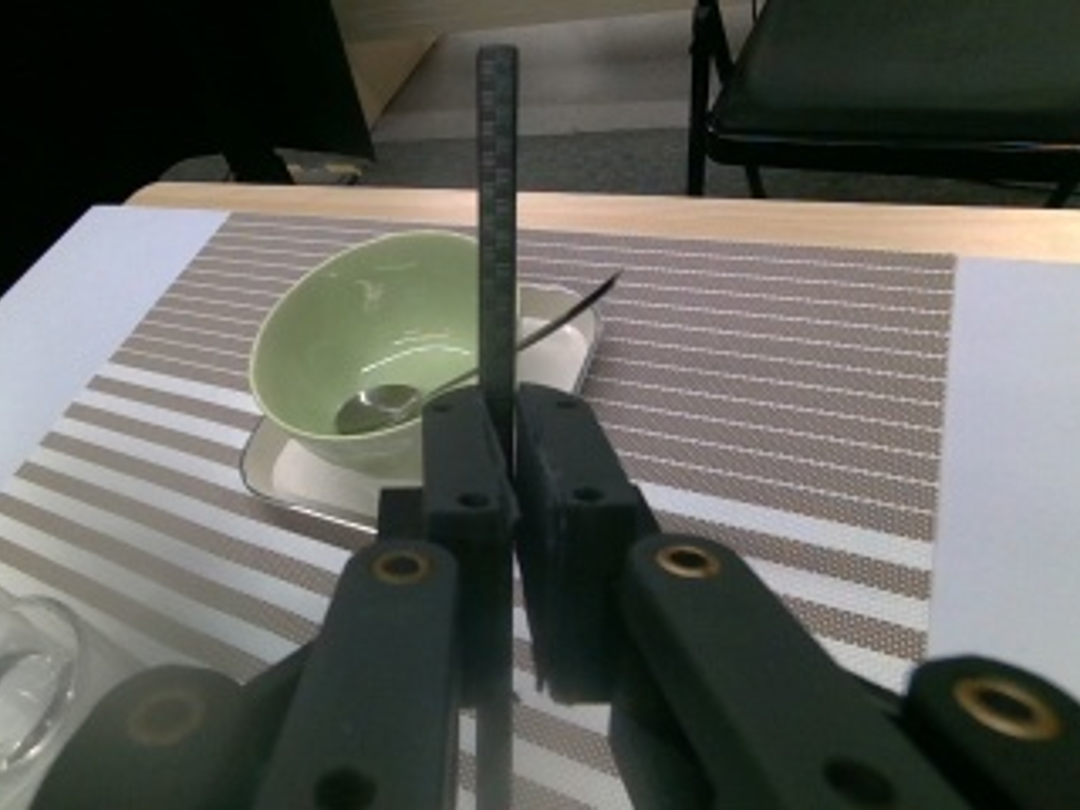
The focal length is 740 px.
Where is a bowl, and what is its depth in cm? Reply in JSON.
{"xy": [372, 325], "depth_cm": 36.6}
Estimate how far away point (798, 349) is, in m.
0.325
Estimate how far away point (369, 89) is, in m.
1.902
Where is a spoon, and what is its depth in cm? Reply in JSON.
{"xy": [389, 403], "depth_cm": 33.7}
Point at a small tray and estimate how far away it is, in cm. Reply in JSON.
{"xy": [295, 480], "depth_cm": 36.0}
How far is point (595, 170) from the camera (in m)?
1.522
